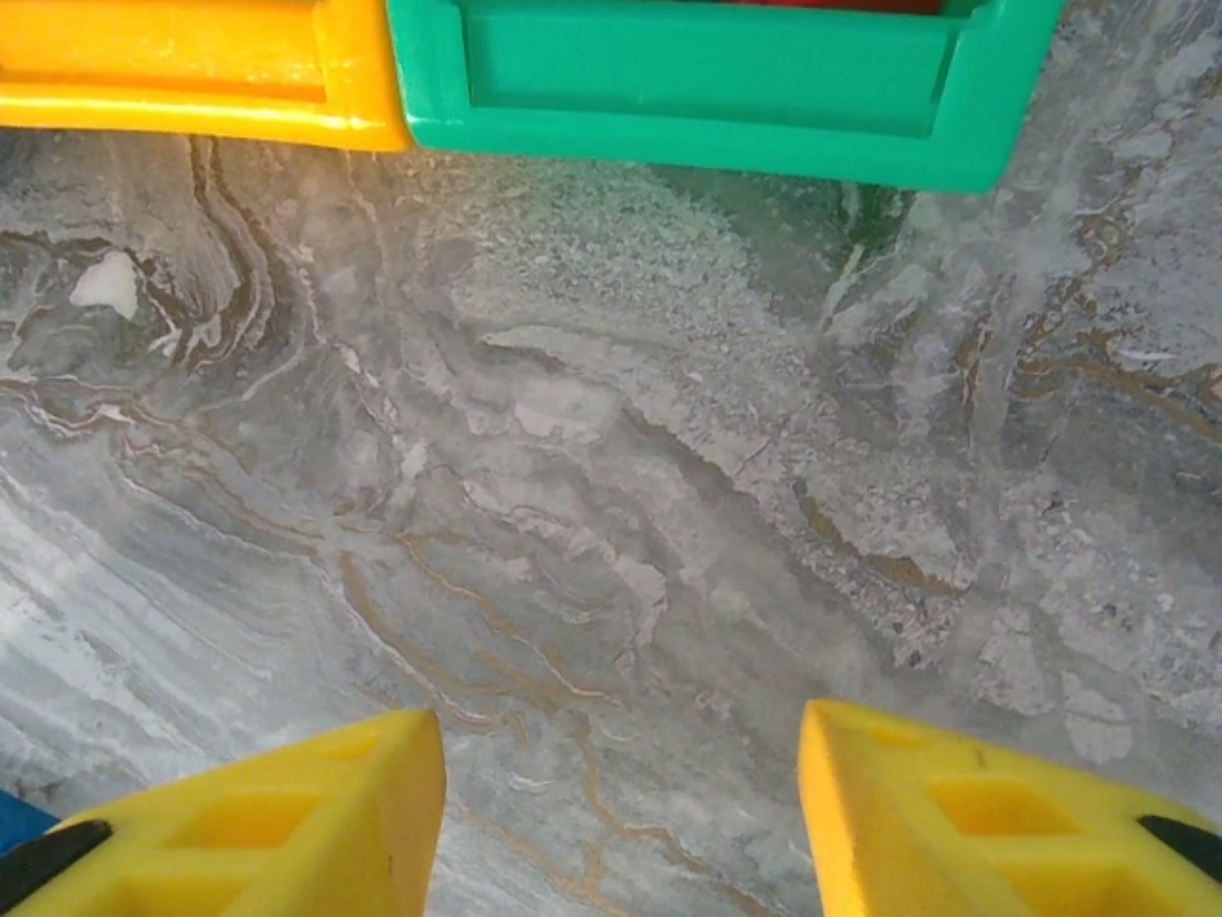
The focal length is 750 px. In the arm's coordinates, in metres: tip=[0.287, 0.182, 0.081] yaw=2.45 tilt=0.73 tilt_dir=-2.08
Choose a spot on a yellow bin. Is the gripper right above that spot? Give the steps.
Yellow bin: pixel (298, 71)
Spot straight below the gripper: (672, 713)
Gap right in the image ≈ -0.069 m
Gap up in the image ≈ 0.132 m
Image right, in the arm's axes = (cos(yaw), sin(yaw)) = (cos(2.45), sin(2.45)) = (-0.770, 0.638)
Image up, in the arm's axes = (-sin(yaw), cos(yaw)) = (-0.638, -0.770)
Move = gap right × image right + gap up × image up = -0.069 × (-0.770, 0.638) + 0.132 × (-0.638, -0.770) = (-0.031, -0.146) m
Goal = tip + move = (0.287, 0.182) + (-0.031, -0.146) = (0.256, 0.036) m
Length of the move = √((-0.031)² + (-0.146)²) = 0.149 m
Lined up (within 0.02 m)? 0.149 ≥ 0.02, so no
